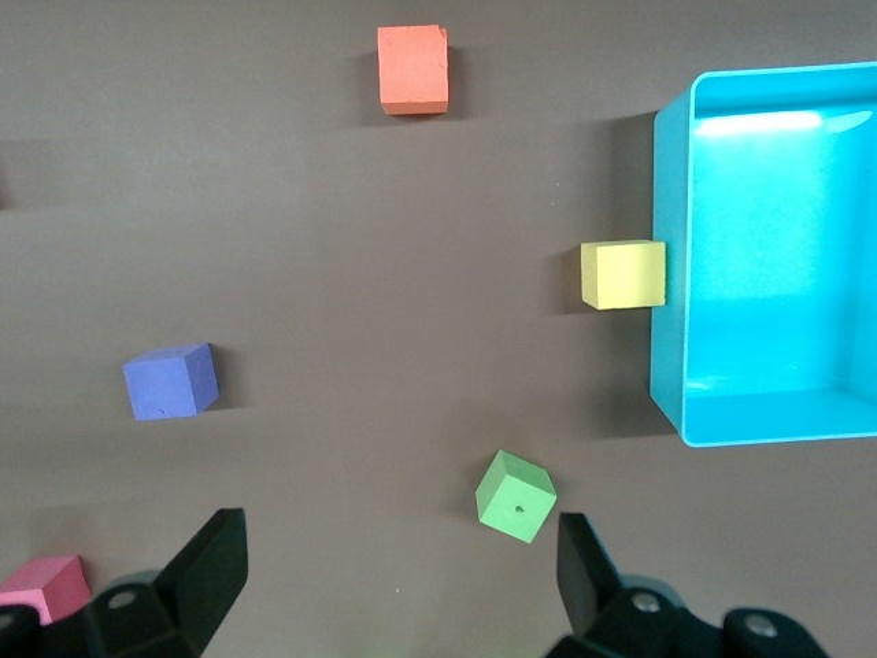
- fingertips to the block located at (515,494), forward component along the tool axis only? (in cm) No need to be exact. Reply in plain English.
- In the pointing direction, the distance still to close between the jaws and the block located at (515,494) is 35 centimeters.
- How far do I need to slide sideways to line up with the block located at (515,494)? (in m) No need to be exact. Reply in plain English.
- Relative to the jaws, the side-to-side position of the block located at (515,494) is 0.09 meters to the right.
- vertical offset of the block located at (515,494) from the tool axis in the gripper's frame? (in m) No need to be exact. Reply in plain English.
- The gripper's vertical error to the block located at (515,494), expressed in its own frame, is 0.15 meters down.
